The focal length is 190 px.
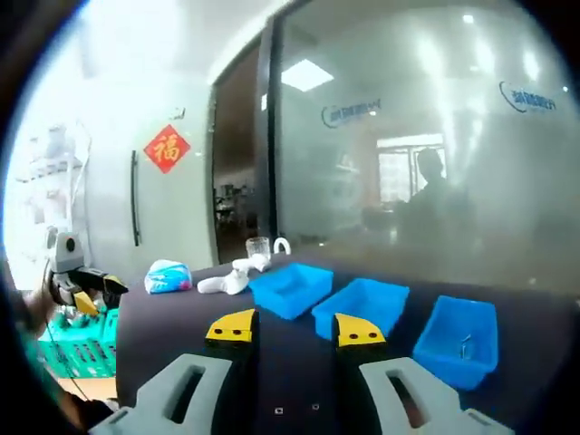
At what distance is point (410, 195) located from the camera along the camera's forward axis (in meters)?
0.474

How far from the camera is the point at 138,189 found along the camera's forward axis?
1.139 m

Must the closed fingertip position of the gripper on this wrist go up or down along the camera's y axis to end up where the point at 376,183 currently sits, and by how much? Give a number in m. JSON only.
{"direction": "up", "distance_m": 0.179}

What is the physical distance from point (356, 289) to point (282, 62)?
1.064m

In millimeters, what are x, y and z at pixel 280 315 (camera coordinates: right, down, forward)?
(-38, 178, 343)

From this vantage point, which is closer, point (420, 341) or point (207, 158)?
point (420, 341)

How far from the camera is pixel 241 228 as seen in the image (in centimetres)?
135.7

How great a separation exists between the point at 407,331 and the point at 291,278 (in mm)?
305

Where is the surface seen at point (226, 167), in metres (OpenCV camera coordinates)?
(-0.564, -0.436, 1.351)

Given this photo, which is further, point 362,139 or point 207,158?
point 207,158

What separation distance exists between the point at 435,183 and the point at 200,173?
1641 millimetres

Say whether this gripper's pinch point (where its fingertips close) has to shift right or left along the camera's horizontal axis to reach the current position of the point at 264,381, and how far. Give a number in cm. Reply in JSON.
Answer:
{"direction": "left", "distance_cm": 5.7}

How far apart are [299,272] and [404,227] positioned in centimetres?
32.5

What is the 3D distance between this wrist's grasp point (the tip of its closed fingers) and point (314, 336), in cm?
20.2

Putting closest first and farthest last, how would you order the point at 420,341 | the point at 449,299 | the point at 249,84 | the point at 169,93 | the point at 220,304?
the point at 420,341 → the point at 449,299 → the point at 220,304 → the point at 249,84 → the point at 169,93

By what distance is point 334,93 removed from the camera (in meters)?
0.581

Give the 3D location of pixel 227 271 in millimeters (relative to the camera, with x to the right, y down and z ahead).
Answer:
(-239, 155, 587)

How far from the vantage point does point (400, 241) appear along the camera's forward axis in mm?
514

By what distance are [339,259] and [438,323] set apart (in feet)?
1.516

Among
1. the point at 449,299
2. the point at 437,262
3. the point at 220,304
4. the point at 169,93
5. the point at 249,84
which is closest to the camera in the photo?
the point at 449,299

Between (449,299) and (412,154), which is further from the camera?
(412,154)

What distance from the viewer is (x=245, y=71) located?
103.5 centimetres

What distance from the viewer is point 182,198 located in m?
1.394

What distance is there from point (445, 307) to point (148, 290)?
669 millimetres

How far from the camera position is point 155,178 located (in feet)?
4.011

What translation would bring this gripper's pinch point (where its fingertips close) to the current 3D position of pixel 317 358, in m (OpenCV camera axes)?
(0.014, 0.138, 0.100)

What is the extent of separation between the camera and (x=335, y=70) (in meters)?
0.551
